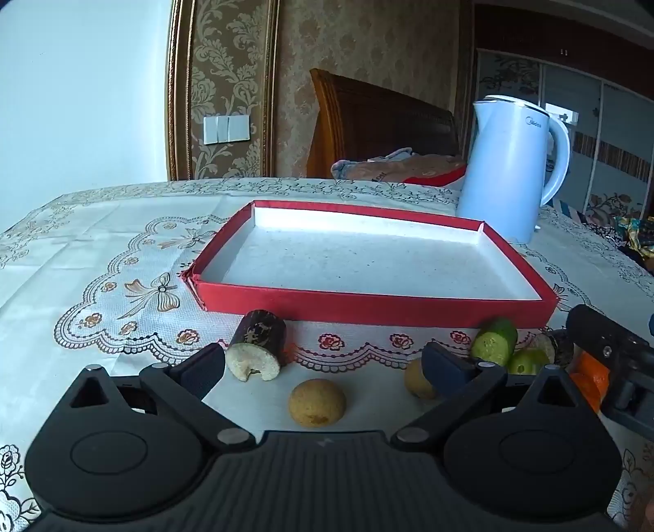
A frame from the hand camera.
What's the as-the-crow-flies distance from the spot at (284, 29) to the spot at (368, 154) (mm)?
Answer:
~710 millimeters
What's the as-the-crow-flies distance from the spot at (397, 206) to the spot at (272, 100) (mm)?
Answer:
~754 millimeters
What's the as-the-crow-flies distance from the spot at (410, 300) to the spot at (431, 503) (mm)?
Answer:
~186 millimeters
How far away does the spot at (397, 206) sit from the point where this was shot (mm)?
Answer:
Somewhere near 522 millimeters.
